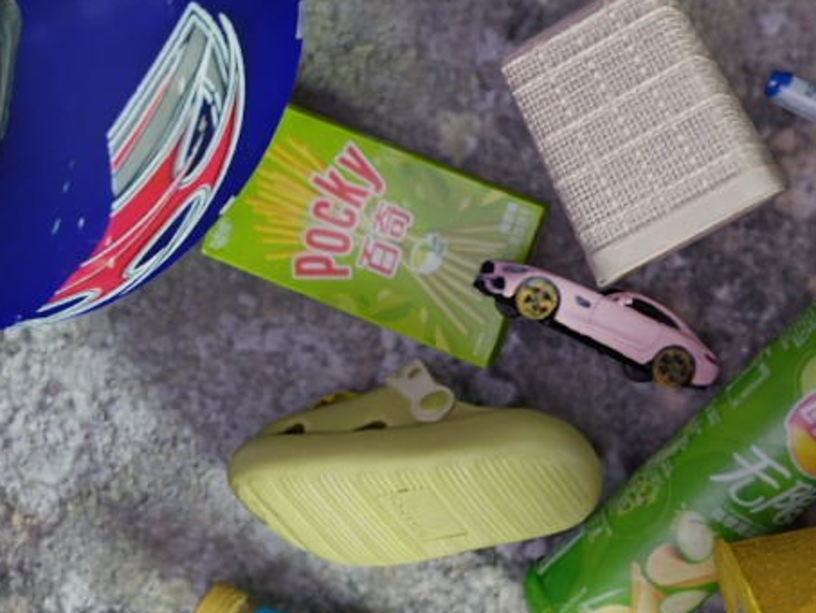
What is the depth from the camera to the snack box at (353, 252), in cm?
80.7
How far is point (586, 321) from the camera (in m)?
0.749
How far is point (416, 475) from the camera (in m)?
0.756
